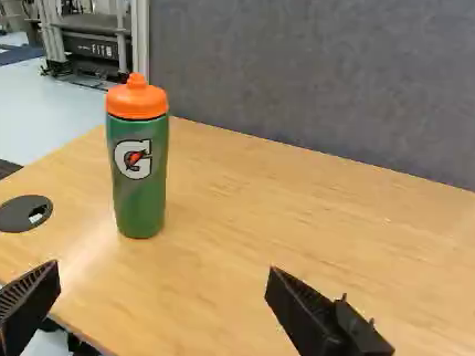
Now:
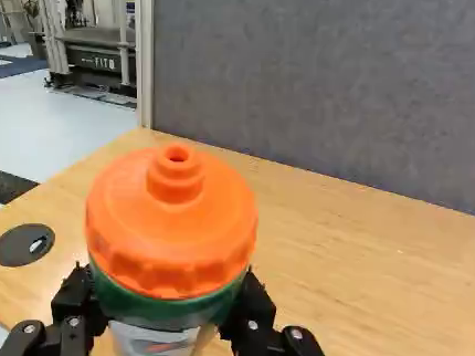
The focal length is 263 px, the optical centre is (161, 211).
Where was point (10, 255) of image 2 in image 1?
[9, 223]
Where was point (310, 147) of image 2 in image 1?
[304, 124]
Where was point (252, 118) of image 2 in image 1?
[247, 96]
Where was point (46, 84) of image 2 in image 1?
[43, 72]
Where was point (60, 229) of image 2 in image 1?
[58, 200]
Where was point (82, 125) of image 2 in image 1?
[79, 113]
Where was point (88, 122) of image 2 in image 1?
[86, 110]
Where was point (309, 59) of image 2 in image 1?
[303, 34]
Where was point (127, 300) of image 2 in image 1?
moved
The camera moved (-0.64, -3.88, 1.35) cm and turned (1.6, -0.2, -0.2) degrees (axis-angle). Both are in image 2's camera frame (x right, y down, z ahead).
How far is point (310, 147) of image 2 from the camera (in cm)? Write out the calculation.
Match in image 1: (304, 124)
Lens distortion: small
Without the rotation = (304, 124) rotated by (-1.6, 0.2, 0.2) degrees = (304, 132)
Disparity in y = 132 − 147 = -15 px
Pixels from centre = 132 − 211 = -79 px
Depth = (focal length × move down − pixels from centre × move ahead) / disparity = (263 × (-3.88) − (-79) × 1.35) / (-15) = (-1020.44 − (-106.65)) / (-15) = -913.79 / (-15) = 60.9 cm
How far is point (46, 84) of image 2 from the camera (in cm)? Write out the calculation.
Match in image 1: (43, 72)
Lens distortion: small
Without the rotation = (43, 72) rotated by (-1.6, 0.2, 0.2) degrees = (46, 81)
Disparity in y = 81 − 84 = -3 px, too small to triangulate
Estimated depth ≈ 354.3 cm
